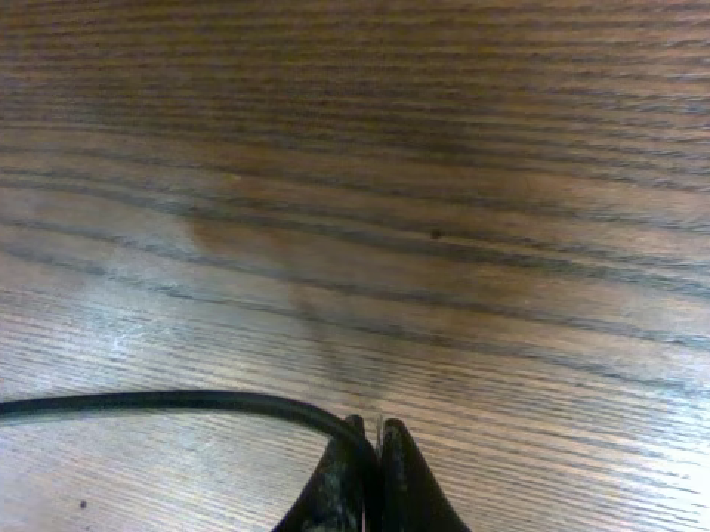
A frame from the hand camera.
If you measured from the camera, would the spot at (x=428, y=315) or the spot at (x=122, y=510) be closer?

The spot at (x=428, y=315)

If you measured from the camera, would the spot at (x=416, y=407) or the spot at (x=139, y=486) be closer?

The spot at (x=416, y=407)

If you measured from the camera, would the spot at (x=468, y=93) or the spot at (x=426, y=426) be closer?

The spot at (x=468, y=93)

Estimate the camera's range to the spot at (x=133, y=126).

11.1 cm

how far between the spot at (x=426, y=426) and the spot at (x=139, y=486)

9.9 cm

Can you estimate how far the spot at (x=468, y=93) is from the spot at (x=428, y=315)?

4.4 cm

